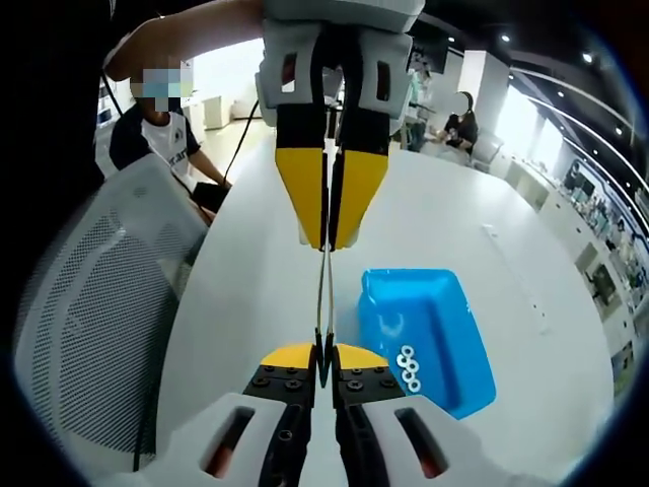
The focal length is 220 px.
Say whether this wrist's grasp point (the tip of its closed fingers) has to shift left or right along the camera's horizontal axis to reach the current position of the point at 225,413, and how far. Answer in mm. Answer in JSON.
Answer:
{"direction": "left", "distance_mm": 35}

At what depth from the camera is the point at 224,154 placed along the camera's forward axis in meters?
2.237

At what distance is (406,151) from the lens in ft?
2.367

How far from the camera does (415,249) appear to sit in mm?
330

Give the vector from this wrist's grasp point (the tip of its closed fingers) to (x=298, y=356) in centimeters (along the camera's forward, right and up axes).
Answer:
(-3.6, -1.7, 1.2)

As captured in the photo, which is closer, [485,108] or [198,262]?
[198,262]

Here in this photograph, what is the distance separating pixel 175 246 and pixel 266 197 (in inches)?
7.56

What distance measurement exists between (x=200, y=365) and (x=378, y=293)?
21.3cm

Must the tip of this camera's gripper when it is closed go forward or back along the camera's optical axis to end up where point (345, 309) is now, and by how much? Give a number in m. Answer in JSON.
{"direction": "forward", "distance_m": 0.115}

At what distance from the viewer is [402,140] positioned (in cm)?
206.7

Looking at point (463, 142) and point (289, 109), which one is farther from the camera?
point (463, 142)

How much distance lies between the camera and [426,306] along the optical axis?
0.814 feet

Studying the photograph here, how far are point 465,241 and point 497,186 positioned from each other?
631 mm

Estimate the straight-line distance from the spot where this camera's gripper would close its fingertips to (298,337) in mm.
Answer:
97

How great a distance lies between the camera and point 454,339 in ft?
0.656

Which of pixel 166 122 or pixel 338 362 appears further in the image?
pixel 166 122

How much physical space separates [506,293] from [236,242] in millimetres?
463

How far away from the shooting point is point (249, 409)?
0.050 m

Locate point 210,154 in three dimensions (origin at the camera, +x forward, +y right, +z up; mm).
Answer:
(2237, -1477, 1175)

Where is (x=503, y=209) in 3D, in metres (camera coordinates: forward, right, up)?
(0.525, 0.583, 0.127)

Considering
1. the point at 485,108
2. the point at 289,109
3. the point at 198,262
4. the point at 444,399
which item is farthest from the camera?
the point at 485,108

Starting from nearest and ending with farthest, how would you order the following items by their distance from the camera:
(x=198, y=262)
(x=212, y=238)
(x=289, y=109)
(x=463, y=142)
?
1. (x=289, y=109)
2. (x=198, y=262)
3. (x=212, y=238)
4. (x=463, y=142)

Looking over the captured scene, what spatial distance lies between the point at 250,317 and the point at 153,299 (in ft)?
0.442

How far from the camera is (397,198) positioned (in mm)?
440

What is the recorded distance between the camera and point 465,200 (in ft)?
1.648

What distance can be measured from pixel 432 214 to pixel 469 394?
357 millimetres

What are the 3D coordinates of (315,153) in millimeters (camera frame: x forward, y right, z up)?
(84, -5, 40)
